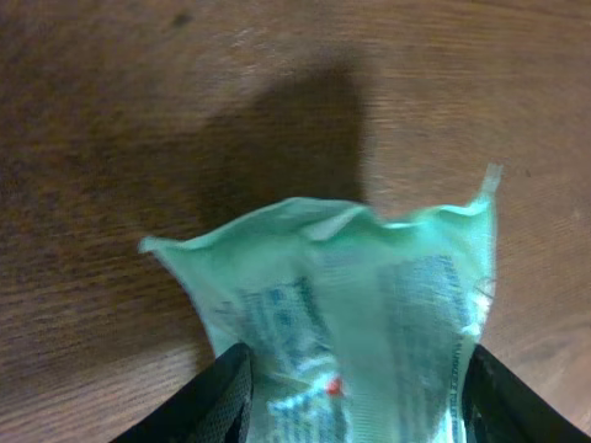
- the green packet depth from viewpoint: 4 inches
